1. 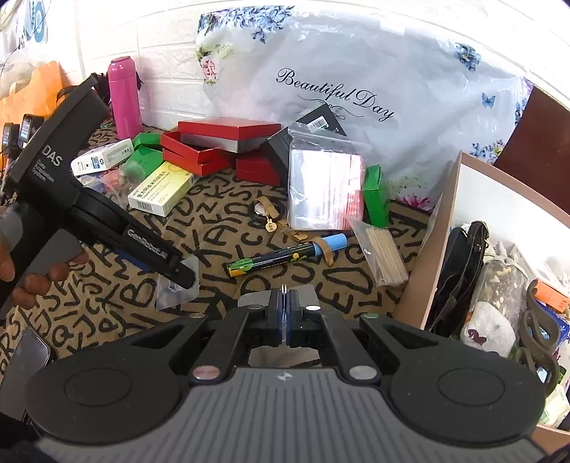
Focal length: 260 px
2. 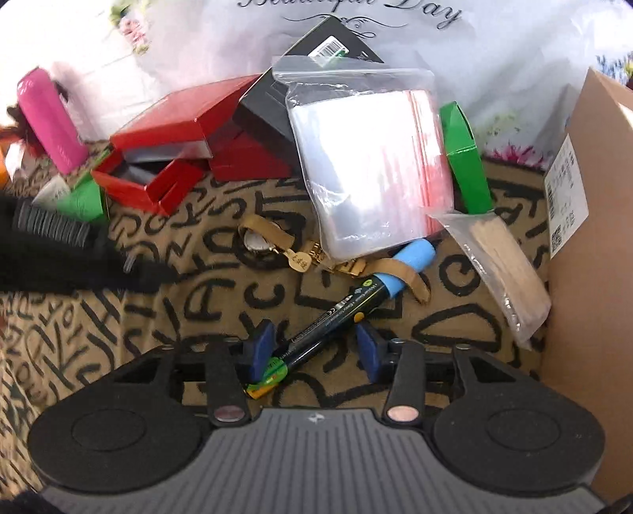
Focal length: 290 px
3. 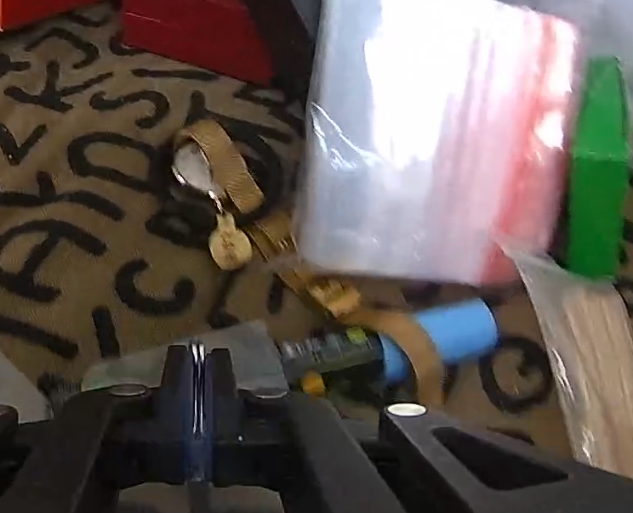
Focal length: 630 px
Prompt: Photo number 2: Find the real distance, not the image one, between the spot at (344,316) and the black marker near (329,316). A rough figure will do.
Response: Roughly 8 mm

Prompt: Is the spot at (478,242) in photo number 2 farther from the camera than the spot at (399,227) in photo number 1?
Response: Nope

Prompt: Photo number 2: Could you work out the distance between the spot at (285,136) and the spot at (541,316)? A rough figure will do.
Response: Roughly 185 mm

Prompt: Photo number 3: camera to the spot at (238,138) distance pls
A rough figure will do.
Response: Roughly 237 mm

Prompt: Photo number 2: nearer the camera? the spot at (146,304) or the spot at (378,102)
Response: The spot at (378,102)

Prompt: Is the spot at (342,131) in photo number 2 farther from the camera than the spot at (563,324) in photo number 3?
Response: Nope

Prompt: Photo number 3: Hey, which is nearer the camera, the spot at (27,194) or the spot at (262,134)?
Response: The spot at (27,194)

